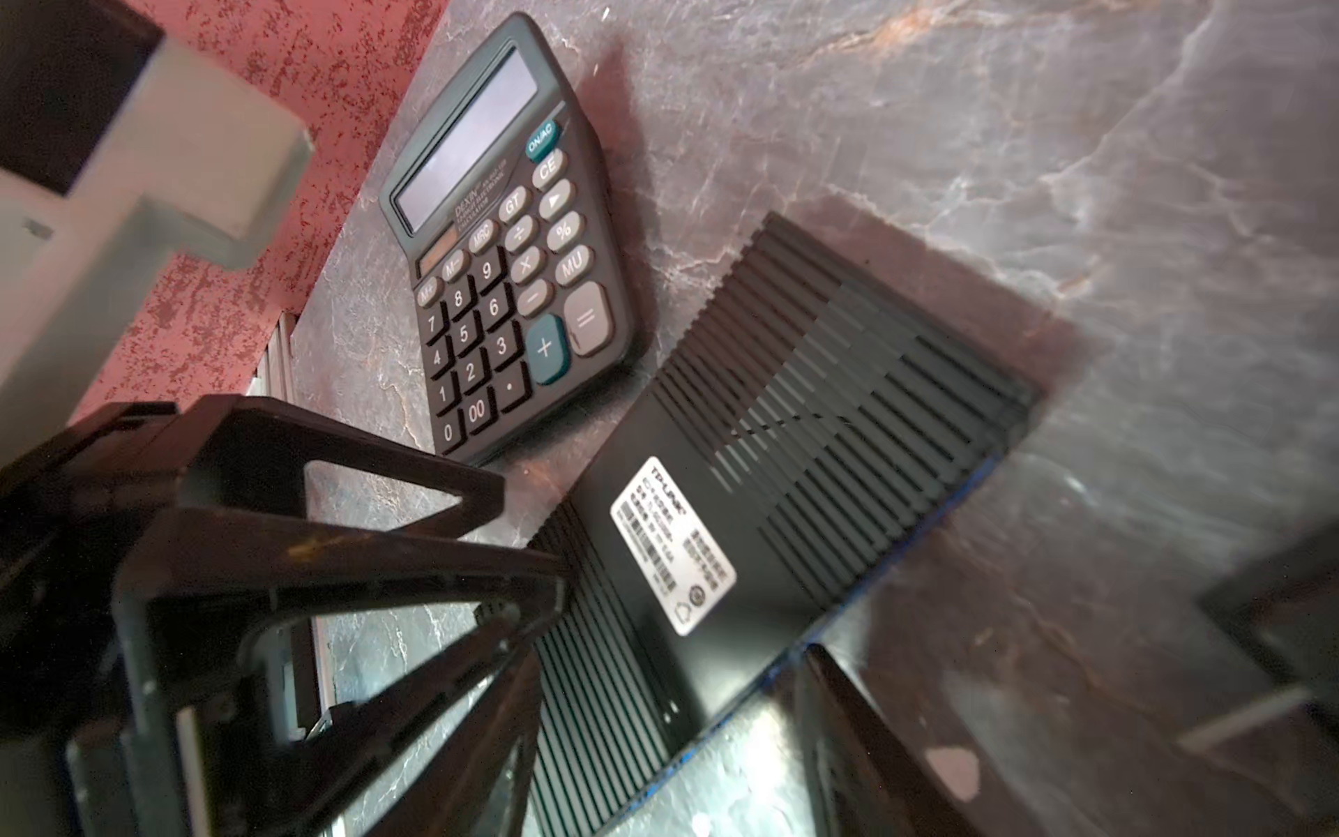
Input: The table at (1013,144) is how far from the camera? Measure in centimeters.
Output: 10.8cm
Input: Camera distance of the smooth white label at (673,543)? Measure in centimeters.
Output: 11.0cm
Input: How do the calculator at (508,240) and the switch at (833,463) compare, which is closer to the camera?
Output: The switch
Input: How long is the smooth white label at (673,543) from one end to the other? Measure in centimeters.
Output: 3.5cm
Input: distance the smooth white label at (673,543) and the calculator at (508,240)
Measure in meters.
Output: 0.138m
